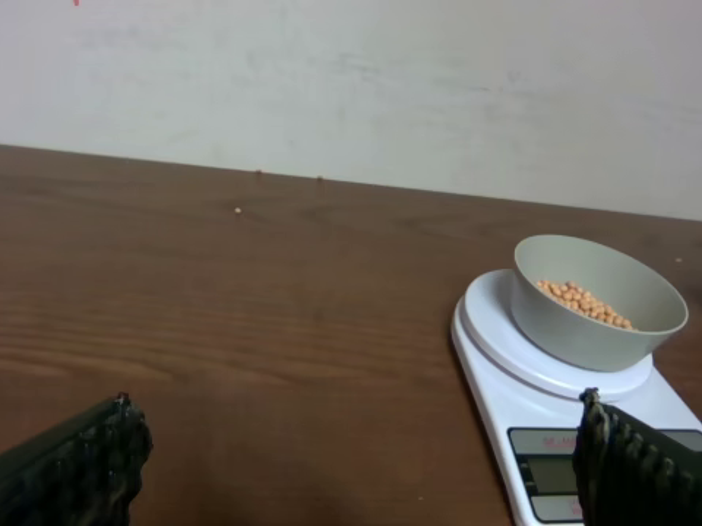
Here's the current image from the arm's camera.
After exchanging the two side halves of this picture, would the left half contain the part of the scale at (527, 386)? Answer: yes
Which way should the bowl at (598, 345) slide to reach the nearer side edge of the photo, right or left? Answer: right
